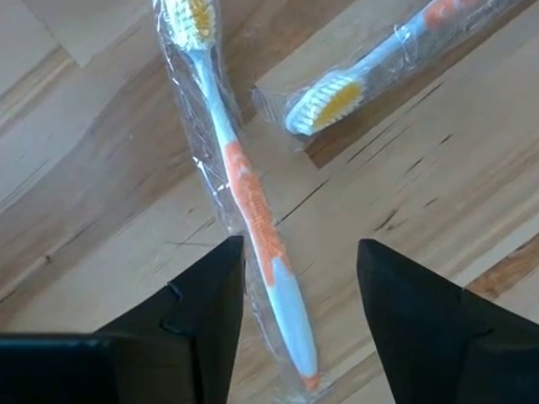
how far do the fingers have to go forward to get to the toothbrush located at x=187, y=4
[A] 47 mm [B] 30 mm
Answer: A
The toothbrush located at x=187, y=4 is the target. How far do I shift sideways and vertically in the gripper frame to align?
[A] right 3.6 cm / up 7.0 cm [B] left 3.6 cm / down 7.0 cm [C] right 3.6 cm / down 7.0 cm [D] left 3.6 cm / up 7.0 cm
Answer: D
